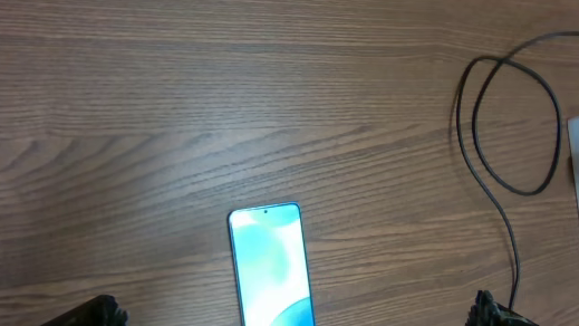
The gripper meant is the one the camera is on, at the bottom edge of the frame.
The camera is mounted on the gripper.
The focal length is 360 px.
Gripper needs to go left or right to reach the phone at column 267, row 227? left
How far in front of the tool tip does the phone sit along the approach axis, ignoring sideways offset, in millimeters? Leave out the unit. 243
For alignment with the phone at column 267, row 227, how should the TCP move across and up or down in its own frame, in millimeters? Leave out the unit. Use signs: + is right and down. [-34, 126]
